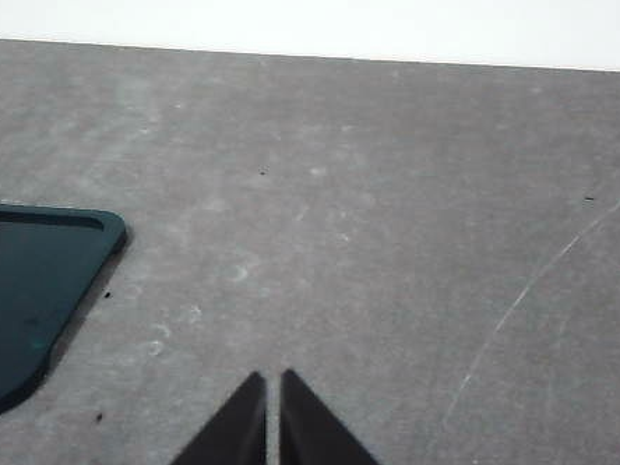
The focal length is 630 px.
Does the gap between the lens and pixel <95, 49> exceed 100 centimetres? no
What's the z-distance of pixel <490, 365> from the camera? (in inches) 11.7 inches
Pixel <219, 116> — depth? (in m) 0.545 metres
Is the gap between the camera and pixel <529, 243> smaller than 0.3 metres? no
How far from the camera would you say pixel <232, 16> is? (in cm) 68.0 centimetres
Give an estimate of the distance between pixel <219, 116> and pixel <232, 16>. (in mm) 189 millimetres
